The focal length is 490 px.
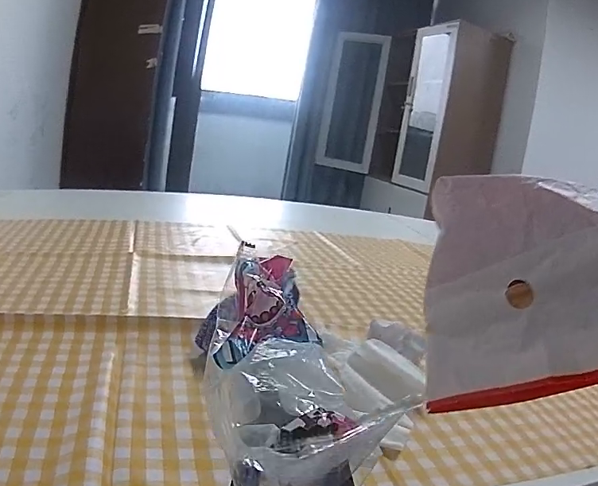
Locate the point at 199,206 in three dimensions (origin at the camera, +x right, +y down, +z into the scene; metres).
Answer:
(-0.234, -0.092, 1.160)

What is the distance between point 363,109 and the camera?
3516mm

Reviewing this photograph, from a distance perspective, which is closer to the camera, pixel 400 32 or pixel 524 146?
pixel 524 146

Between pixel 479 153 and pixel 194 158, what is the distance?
210.6cm

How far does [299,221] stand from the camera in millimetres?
1140

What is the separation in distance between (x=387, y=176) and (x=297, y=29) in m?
1.404

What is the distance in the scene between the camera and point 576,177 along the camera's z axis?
264.5 centimetres

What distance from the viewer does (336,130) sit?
357.0cm

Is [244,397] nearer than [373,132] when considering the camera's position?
Yes

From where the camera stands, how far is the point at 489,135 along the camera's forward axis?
276.7 centimetres

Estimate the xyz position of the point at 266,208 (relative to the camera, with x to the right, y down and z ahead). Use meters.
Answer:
(-0.081, -0.088, 1.247)

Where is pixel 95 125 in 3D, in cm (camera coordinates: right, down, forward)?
(-103.3, -65.5, 235.9)

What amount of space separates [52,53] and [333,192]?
2348 mm

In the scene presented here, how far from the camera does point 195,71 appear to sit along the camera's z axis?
342.2cm

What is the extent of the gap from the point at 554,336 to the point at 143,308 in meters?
0.431

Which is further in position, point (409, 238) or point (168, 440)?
point (409, 238)

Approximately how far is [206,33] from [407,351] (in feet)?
11.531

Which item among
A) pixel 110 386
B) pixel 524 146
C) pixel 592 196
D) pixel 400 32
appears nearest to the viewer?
pixel 592 196

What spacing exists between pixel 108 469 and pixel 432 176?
2.694 metres

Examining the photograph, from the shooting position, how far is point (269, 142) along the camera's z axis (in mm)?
3872

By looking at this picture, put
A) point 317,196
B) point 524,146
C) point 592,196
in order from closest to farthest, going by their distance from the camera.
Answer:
1. point 592,196
2. point 524,146
3. point 317,196

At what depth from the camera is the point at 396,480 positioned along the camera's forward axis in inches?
11.79

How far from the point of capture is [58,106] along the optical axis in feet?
6.975
